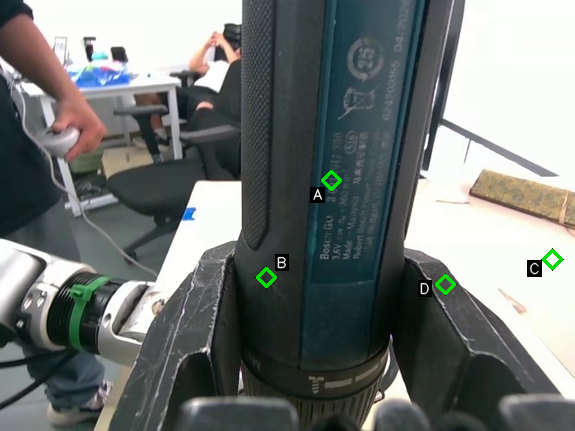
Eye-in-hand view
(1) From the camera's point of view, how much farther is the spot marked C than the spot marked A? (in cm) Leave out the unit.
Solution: 39.4
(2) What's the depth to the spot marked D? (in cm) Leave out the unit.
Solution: 6.9
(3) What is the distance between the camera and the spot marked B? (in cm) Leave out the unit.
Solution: 6.9
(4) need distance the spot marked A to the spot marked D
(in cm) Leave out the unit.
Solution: 3.1
